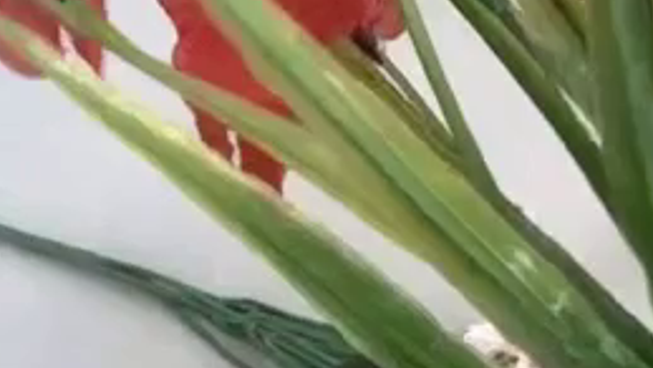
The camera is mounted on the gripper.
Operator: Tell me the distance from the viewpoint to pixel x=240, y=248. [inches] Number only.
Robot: 13.2
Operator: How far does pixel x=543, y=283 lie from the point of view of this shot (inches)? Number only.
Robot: 3.9
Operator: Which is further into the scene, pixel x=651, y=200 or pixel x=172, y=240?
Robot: pixel x=172, y=240
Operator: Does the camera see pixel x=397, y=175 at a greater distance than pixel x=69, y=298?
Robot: No.
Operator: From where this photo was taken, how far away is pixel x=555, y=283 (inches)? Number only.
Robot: 3.9
